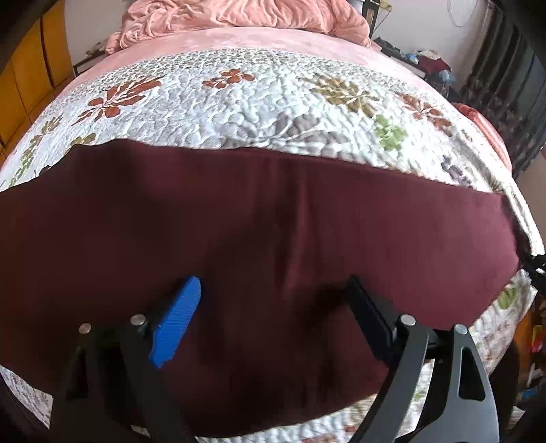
the white quilted cover seen at (259, 102) depth from viewpoint:
22.4 centimetres
point (274, 49) depth value:
40.9 centimetres
closest between point (424, 91) and point (254, 239):
point (254, 239)
depth to point (390, 112):
27.6 centimetres
point (227, 117)-to-point (433, 131) depth gap:
8.1 centimetres
camera depth of point (387, 113):
27.1 centimetres
